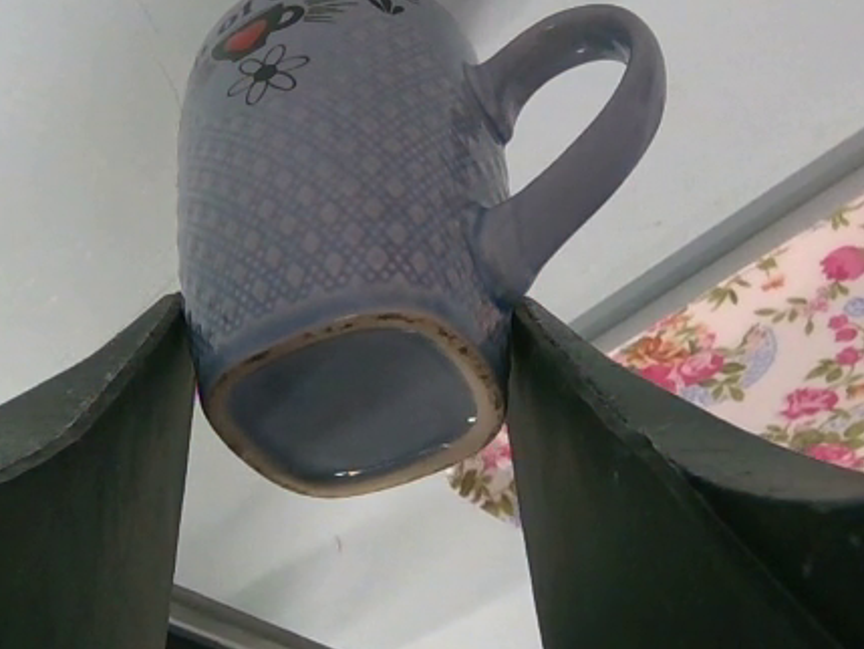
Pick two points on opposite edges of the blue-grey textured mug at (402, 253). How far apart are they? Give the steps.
Real span ≈ 9.4 cm
Edge pixels: (369, 490), (437, 5)
Apparent span = √((437 - 369)² + (490 - 5)²) = 490 px
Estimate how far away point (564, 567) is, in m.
0.101
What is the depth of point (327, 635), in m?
0.405
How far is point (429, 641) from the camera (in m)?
0.407
